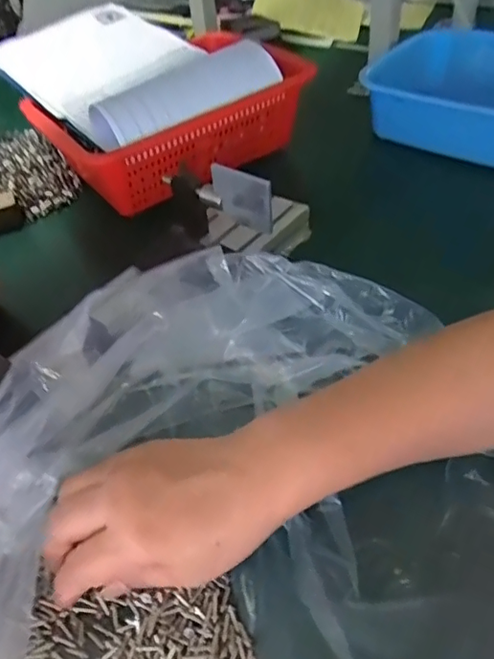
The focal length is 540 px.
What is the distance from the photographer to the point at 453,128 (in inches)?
24.10

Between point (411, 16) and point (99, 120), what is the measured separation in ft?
3.754

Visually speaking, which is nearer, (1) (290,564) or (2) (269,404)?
(1) (290,564)

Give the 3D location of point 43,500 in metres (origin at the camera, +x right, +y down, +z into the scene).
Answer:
(-0.124, 0.104, 0.320)

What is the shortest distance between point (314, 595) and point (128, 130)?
475mm

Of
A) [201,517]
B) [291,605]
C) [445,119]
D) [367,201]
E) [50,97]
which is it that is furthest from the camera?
[367,201]

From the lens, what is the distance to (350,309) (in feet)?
1.306

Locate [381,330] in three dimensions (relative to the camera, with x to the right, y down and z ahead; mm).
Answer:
(98, 1, 393)

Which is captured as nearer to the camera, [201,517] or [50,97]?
[201,517]

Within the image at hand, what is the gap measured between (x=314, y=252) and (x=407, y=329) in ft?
2.403

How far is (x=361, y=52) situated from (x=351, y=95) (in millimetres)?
98

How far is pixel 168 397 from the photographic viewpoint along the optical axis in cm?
39.5

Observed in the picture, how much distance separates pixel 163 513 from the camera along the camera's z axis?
272mm

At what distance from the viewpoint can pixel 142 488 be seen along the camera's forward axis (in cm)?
28.2

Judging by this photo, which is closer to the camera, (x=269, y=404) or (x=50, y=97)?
(x=269, y=404)

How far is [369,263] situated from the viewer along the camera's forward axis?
103.4cm

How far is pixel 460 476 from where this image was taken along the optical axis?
34.8cm

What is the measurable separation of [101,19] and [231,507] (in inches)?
31.76

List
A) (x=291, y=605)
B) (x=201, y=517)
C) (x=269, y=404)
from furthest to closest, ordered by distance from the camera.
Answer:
(x=269, y=404), (x=291, y=605), (x=201, y=517)

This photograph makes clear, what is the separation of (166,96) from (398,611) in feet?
1.791

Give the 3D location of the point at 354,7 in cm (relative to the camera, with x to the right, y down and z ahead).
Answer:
(21.3, -63.7, 109.3)

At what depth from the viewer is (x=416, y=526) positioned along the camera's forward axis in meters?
0.330

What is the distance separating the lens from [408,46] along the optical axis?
73.3 cm
